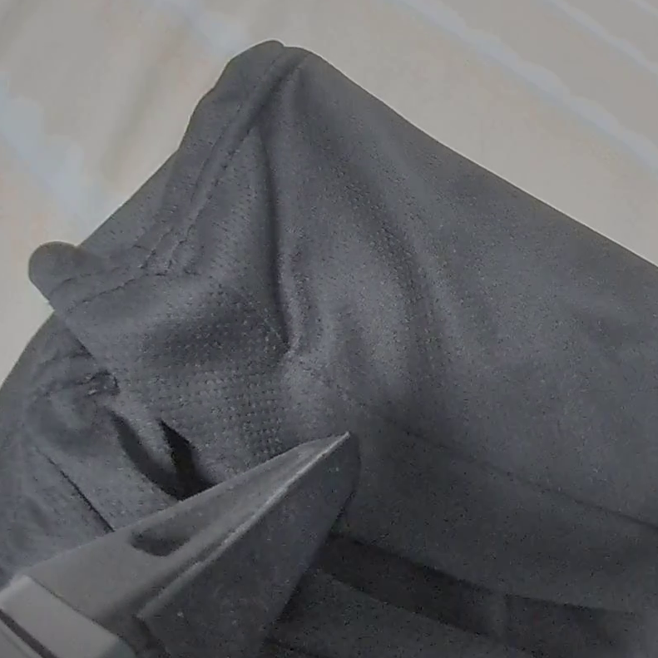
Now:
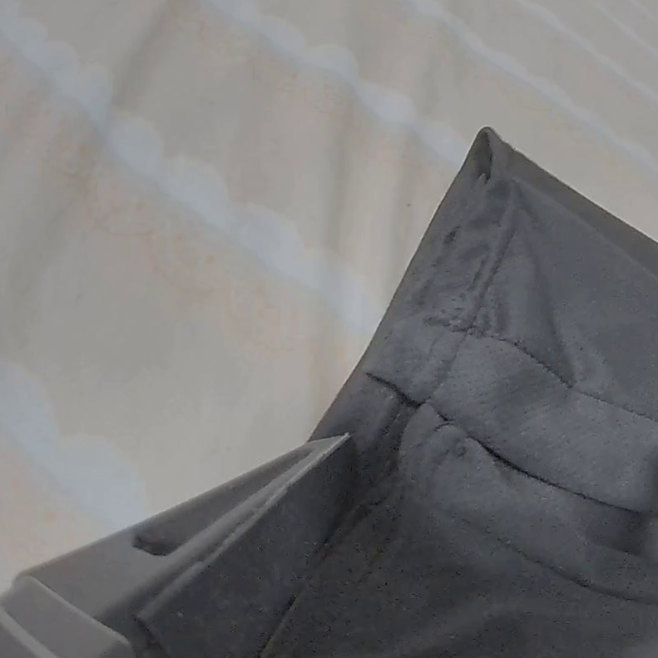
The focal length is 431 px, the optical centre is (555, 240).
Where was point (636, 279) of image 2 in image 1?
[461, 218]
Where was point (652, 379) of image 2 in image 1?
[448, 349]
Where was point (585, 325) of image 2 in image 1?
[358, 268]
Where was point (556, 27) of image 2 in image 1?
out of view
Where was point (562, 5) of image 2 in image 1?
out of view
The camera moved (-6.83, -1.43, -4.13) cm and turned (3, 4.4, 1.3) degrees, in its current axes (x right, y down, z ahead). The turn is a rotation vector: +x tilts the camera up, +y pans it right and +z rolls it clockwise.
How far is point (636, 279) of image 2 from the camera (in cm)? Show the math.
In image 1: (461, 218)
Lens distortion: small
Corrected for the turn = (461, 218) rotated by (-3, -4.4, -1.3) degrees = (426, 243)
Disparity in x = 426 - 636 = -210 px
Pixels from centre = 426 - 555 = -129 px
Depth = (focal length · move right - pixels from centre · move ahead) / disparity = (431 · (-6.83) - (-129) · (-4.13)) / (-210) = (-2943.73 - 532.77) / (-210) = -3476.5 / (-210) = 16.6 cm
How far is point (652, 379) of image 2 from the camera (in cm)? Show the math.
In image 1: (448, 349)
Lens distortion: small
Corrected for the turn = (448, 349) rotated by (-3, -4.4, -1.3) degrees = (413, 379)
Disparity in x = 413 - 652 = -239 px
Pixels from centre = 413 - 555 = -142 px
Depth = (focal length · move right - pixels from centre · move ahead) / disparity = (431 · (-6.83) - (-142) · (-4.13)) / (-239) = (-2943.73 - 586.46) / (-239) = -3530.19 / (-239) = 14.8 cm
